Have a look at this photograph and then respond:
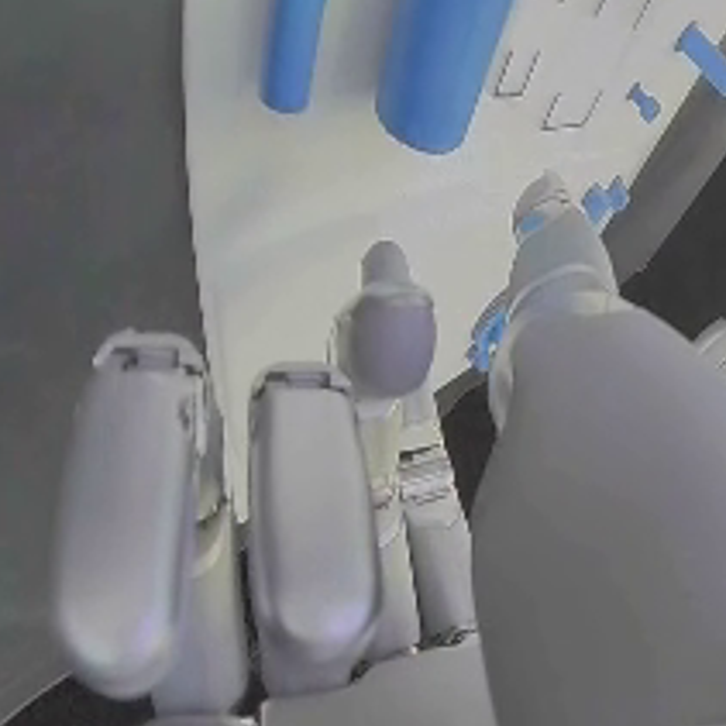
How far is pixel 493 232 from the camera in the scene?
271 mm

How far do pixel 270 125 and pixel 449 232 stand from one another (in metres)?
0.126

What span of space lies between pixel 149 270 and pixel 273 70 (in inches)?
2.84

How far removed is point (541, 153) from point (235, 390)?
7.35 inches

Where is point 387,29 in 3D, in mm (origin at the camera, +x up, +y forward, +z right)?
(84, 134, 3)

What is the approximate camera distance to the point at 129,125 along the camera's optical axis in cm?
11.7

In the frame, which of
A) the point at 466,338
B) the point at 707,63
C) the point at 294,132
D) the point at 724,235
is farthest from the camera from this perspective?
the point at 724,235

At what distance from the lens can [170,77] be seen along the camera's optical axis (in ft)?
0.376

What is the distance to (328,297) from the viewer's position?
21.2cm

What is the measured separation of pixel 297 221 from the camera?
0.173 meters

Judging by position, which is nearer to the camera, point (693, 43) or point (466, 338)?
point (693, 43)

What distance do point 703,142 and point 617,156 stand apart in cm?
28.7

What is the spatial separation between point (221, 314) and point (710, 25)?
344mm

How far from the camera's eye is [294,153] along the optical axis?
0.151 metres

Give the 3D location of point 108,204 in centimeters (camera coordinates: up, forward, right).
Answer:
(3.6, 12.8, -7.6)

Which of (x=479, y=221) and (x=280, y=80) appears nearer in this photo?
(x=280, y=80)

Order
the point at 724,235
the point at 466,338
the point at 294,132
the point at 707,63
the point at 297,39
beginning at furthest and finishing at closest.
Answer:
the point at 724,235 > the point at 466,338 > the point at 707,63 > the point at 294,132 > the point at 297,39

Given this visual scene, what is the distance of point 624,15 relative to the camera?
0.155 metres

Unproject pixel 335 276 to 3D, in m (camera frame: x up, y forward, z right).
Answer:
(0.030, 0.206, -0.012)

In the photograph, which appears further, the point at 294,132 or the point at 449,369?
the point at 449,369

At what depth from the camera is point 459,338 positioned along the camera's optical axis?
0.365 meters

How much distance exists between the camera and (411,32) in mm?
116
